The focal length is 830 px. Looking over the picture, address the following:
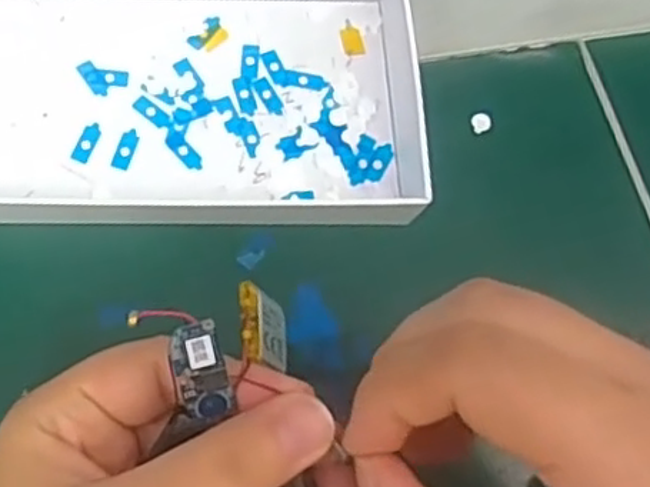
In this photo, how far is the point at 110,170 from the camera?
298 millimetres

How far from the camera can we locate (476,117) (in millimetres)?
335

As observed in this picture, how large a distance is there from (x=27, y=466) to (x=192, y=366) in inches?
1.90

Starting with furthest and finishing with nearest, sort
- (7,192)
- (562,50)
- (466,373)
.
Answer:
(562,50) → (7,192) → (466,373)

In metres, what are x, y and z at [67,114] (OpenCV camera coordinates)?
(-0.097, -0.048, 0.301)

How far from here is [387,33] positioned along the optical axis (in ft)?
1.100

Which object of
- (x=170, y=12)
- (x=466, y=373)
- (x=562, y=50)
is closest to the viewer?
(x=466, y=373)

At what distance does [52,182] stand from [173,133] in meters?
0.049

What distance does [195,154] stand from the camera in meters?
0.306

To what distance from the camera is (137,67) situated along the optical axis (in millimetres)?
311

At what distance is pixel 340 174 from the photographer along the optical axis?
315 mm

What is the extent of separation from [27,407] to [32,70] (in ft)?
0.475

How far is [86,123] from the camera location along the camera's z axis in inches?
11.87

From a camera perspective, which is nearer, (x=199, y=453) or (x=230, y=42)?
(x=199, y=453)

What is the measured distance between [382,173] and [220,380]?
0.137m

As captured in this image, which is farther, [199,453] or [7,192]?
[7,192]

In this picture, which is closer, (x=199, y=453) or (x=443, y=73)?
(x=199, y=453)

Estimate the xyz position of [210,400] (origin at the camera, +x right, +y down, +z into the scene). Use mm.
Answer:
(-29, 38, 208)

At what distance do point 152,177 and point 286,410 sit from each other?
12.9cm

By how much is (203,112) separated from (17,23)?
8.3 cm

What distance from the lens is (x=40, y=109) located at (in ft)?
0.980

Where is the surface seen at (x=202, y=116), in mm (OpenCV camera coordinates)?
(-47, -48, 310)

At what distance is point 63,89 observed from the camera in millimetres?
303
